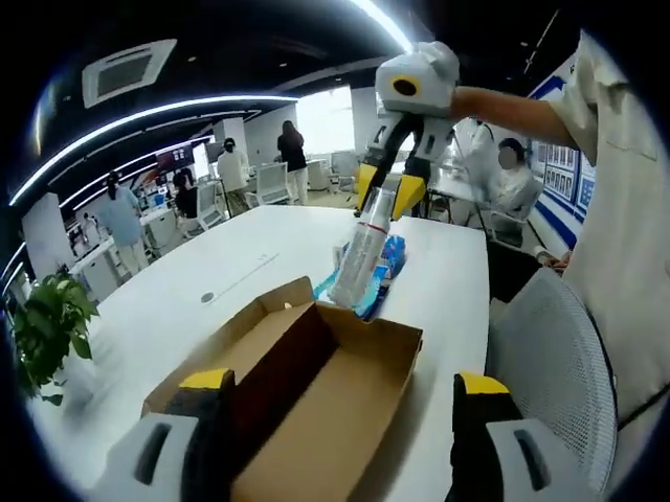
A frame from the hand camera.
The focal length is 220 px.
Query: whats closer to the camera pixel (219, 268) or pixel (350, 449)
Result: pixel (350, 449)
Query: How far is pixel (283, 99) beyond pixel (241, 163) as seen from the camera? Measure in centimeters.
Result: approximately 120.2 centimetres
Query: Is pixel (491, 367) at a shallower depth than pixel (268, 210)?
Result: yes
